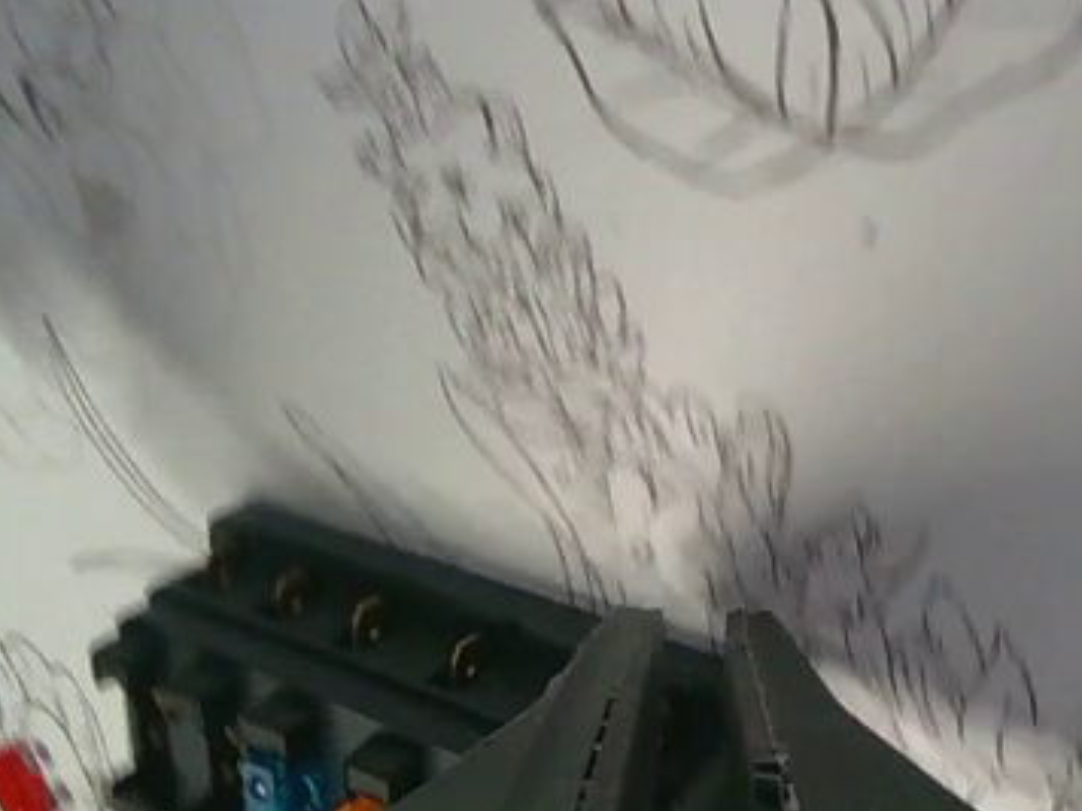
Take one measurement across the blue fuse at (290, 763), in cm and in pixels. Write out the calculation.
Physical span ~ 1.2 cm
Endpoints: (241, 766), (326, 761)
Apparent span = sqrt((326 - 241)**2 + (766 - 761)**2) = 85 px
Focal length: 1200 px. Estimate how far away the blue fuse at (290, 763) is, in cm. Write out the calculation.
Depth = focal length * physical span / apparent span = 1200 * 1.2 / 85 = 16.9 cm
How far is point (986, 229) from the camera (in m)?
0.13
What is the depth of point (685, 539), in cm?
15.7
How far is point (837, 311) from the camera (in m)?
0.14
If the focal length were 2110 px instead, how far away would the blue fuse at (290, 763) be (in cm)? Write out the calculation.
Depth = focal length * physical span / apparent span = 2110 * 1.2 / 85 = 29.8 cm
